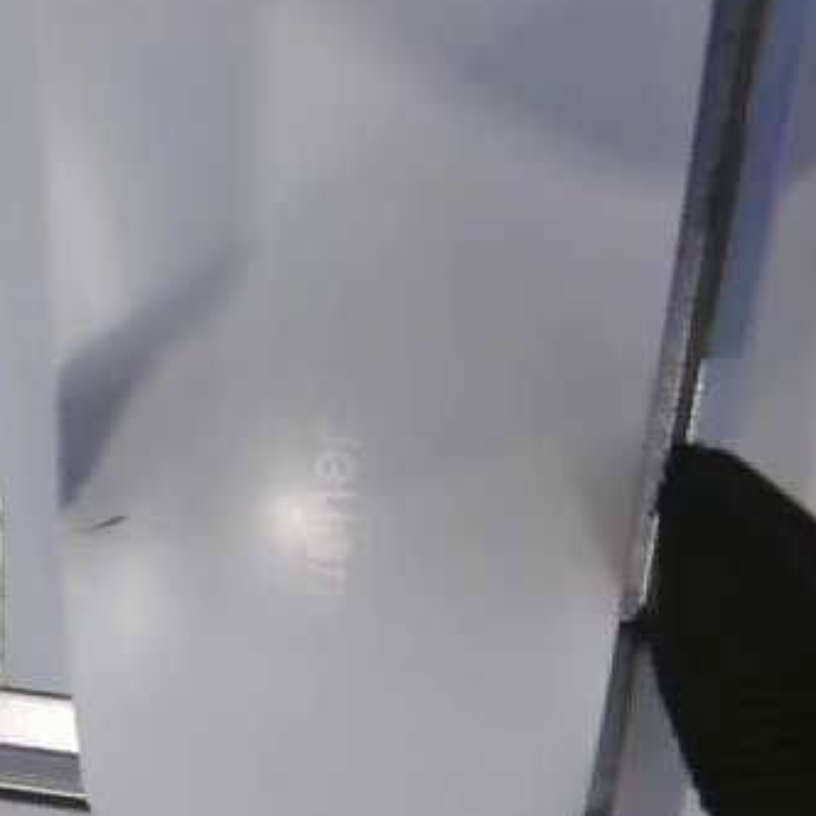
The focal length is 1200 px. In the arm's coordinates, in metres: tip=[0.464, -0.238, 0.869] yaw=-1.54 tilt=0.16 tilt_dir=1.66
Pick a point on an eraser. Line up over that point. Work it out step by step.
Eraser: at (377, 345)
Spot straight below the gripper: (327, 499)
Gap right in the image ≈ 0.005 m
Gap up in the image ≈ 0.018 m
Image right, in the arm's axes = (cos(yaw), sin(yaw)) = (cos(-1.54), sin(-1.54)) = (0.031, -1.000)
Image up, in the arm's axes = (-sin(yaw), cos(yaw)) = (1.000, 0.031)
Move = gap right · image right + gap up · image up = 0.005 · (0.031, -1.000) + 0.018 · (1.000, 0.031) = (0.018, -0.004) m
Target = tip + move = (0.464, -0.238) + (0.018, -0.004) = (0.482, -0.242) m
Length of the move = √(0.018² + (-0.004)²) = 0.018 m
Lined up before the move (within 0.02 m)? 0.018 < 0.02, so yes
